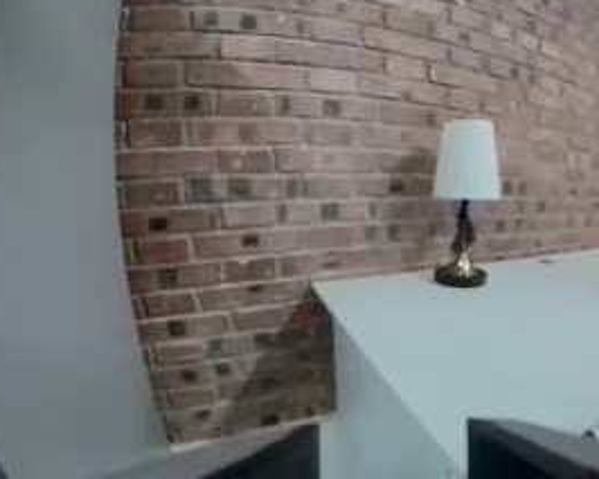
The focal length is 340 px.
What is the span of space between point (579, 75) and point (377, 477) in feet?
4.436

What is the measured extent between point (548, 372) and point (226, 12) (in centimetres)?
85.9

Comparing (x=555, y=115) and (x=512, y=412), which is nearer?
(x=512, y=412)

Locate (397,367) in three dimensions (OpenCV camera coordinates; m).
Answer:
(0.126, 0.172, 0.421)

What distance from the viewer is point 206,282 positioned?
0.736 meters

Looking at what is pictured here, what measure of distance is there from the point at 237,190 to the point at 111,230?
25.7cm

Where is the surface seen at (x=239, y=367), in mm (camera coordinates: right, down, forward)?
(-147, 299, 784)

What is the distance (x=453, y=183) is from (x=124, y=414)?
0.735 metres

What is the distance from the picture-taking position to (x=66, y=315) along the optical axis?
1.149 ft

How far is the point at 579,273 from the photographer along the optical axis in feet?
2.412

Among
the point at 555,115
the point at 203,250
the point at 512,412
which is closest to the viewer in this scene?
the point at 512,412

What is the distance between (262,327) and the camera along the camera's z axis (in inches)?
30.70

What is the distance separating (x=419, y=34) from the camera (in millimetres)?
733

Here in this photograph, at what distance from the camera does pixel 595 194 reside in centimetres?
97.5

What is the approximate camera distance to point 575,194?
94.5 centimetres

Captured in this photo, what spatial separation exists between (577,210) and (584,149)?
0.742ft

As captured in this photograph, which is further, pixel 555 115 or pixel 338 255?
pixel 555 115

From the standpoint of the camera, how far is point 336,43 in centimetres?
70.2

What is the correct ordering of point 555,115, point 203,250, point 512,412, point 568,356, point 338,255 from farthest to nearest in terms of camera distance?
point 555,115 → point 338,255 → point 203,250 → point 568,356 → point 512,412

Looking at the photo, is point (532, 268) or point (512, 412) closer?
point (512, 412)

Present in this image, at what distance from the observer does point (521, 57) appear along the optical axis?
0.802m

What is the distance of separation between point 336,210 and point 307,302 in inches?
8.90

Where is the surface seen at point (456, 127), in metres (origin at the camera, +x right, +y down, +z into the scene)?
(0.325, -0.247, 0.657)
